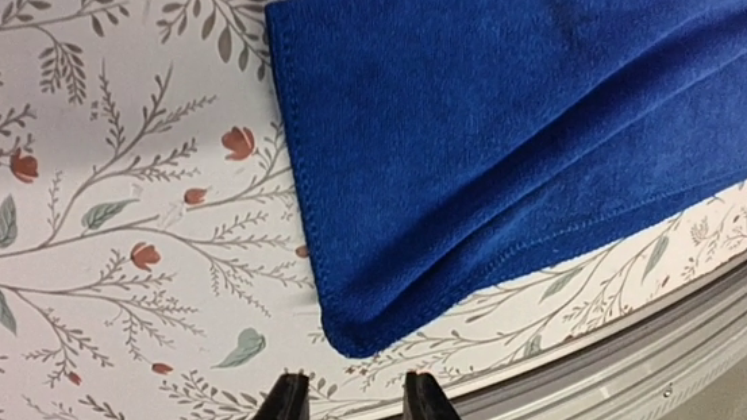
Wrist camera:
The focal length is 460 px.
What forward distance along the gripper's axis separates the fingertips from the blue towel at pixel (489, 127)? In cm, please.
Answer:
10.2 cm
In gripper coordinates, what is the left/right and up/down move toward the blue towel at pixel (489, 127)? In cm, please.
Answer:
right: 5.2 cm / up: 2.2 cm
